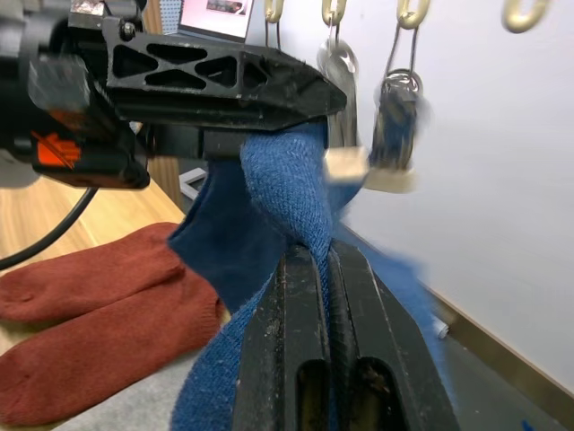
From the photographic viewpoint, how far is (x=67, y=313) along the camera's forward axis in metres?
0.28

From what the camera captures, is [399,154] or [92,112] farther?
[399,154]

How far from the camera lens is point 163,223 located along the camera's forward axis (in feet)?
1.26

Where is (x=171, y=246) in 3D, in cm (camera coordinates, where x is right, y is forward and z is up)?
(-6.0, 18.4, -1.7)

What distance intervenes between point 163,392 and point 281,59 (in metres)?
0.24

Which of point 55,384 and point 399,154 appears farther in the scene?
point 55,384

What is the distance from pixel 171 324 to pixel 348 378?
25.0cm

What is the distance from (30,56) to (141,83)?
0.090ft

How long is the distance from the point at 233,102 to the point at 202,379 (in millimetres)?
80

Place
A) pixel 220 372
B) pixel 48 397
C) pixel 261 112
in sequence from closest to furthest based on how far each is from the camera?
pixel 220 372, pixel 261 112, pixel 48 397

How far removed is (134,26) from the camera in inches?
4.18

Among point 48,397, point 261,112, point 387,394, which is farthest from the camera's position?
point 48,397

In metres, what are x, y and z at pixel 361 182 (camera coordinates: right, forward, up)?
(0.030, 0.140, 0.012)

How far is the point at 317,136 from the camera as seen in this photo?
0.13m

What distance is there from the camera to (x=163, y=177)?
0.49m

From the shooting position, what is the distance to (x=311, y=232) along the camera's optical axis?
93mm

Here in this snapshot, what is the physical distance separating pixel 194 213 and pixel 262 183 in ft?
0.25

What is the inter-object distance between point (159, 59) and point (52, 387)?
0.800 ft

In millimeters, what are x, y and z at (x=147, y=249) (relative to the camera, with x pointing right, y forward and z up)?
(-140, 353, -35)

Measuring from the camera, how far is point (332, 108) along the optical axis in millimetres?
125

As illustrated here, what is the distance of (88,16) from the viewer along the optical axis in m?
0.10

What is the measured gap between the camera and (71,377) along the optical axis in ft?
0.80
